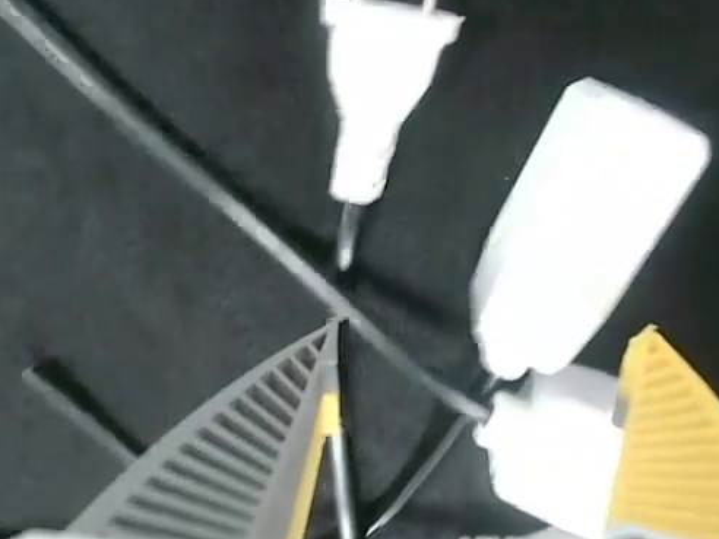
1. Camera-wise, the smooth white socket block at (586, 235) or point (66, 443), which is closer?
smooth white socket block at (586, 235)
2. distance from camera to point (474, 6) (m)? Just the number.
0.127
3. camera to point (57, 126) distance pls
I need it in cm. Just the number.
14.3
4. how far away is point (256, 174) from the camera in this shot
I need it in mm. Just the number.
143
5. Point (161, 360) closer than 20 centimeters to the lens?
yes
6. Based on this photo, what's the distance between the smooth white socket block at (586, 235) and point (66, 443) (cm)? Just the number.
13.6
